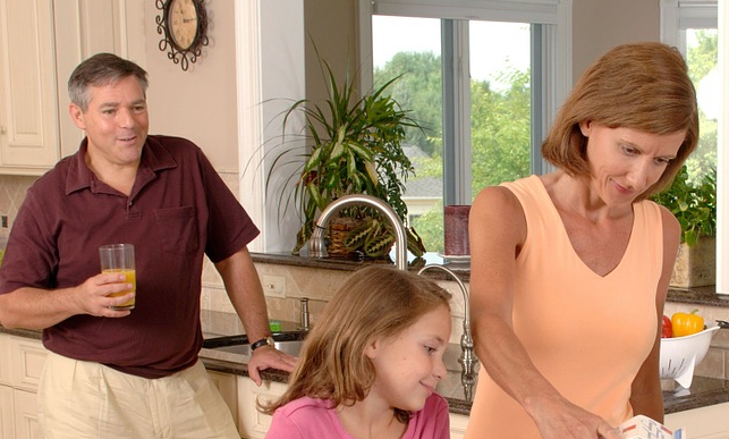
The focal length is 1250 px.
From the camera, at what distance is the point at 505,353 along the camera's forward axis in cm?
171

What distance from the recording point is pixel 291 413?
1765 mm

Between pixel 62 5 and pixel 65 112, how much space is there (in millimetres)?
388

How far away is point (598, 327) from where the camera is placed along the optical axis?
6.24 ft

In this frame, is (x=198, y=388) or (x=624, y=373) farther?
(x=198, y=388)

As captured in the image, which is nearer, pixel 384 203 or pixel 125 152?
pixel 125 152

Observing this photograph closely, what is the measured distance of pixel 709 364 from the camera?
9.92ft

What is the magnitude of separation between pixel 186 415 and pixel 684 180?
4.70ft

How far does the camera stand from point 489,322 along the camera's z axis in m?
1.77

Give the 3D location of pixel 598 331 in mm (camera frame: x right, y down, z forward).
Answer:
(359, 172, 1903)

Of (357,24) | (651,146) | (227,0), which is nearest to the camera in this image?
(651,146)

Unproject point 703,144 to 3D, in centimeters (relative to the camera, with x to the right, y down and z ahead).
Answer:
(201, -45, 732)

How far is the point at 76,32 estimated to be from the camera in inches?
187

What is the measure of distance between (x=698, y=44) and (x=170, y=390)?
16.4 ft

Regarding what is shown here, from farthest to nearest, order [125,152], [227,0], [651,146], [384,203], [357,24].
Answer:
1. [357,24]
2. [227,0]
3. [384,203]
4. [125,152]
5. [651,146]

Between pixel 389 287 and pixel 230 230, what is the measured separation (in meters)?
1.51

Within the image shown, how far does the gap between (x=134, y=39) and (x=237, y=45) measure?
2.25 feet

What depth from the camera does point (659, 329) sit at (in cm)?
198

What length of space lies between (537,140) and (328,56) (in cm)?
163

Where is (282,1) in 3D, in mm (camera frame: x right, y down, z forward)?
(-269, -729, 4307)

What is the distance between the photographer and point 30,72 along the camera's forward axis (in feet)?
15.8

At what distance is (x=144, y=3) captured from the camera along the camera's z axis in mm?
4758

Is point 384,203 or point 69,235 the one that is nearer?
point 69,235
